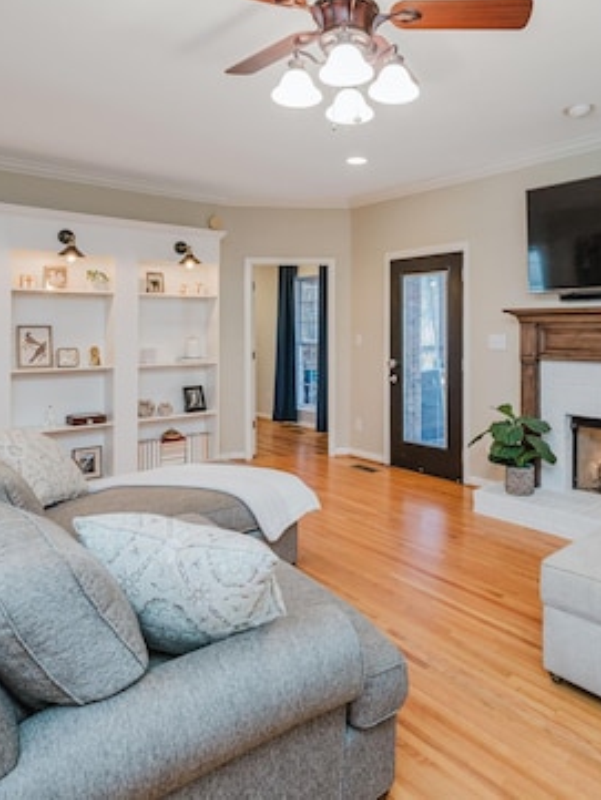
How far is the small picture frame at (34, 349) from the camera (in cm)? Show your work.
Edge pixels: (34, 325), (34, 368)
Physical size ~ 34.6 cm
Size in pixels = 368 - 325 = 43 px
Focal length ~ 600 px
Depth = focal length * physical size / size in pixels = 600 * 34.6 / 43 = 482.8 cm
